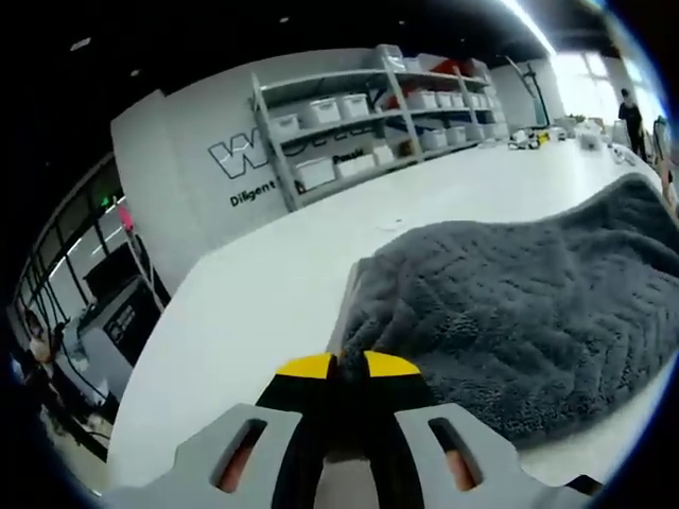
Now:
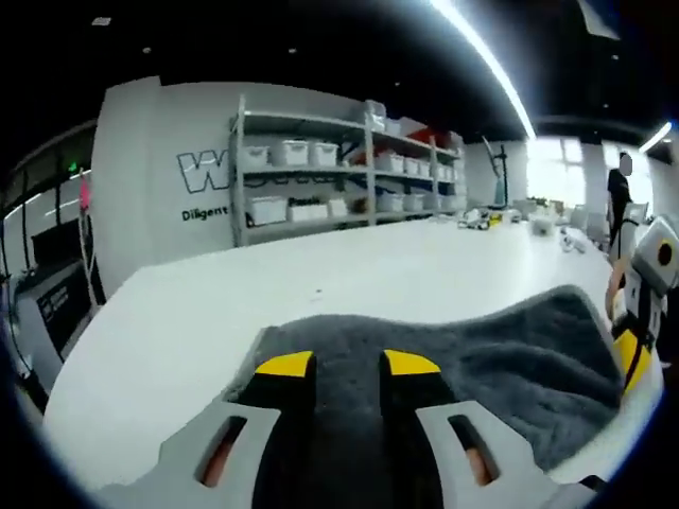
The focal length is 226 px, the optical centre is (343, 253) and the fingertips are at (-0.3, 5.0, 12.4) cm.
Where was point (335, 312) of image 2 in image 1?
[429, 223]
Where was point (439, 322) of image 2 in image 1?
[533, 220]
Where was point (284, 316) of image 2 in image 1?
[369, 250]
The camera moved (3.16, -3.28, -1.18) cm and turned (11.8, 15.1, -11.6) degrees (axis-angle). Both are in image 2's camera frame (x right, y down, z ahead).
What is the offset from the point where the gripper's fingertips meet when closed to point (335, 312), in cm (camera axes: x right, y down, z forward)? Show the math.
In image 1: (429, 223)
Lens distortion: too large to triangulate
Estimated depth ≈ 30.8 cm
Right of the camera ≈ -1.1 cm
Down from the camera ≈ 8.2 cm
Offset = (right, down, depth) − fingertips = (-1.1, 8.2, 30.8) − (-0.3, 5.0, 12.4) = (-0.8, 3.2, 18.4) cm
If I closed now, would that point be between the fingertips? no
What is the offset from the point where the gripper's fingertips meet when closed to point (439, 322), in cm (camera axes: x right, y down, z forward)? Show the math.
In image 1: (533, 220)
Lens distortion: too large to triangulate
Estimated depth ≈ 26.0 cm
Right of the camera ≈ 12.3 cm
Down from the camera ≈ 8.8 cm
Offset = (right, down, depth) − fingertips = (12.3, 8.8, 26.0) − (-0.3, 5.0, 12.4) = (12.6, 3.8, 13.6) cm
If I closed now, would that point be between the fingertips? no
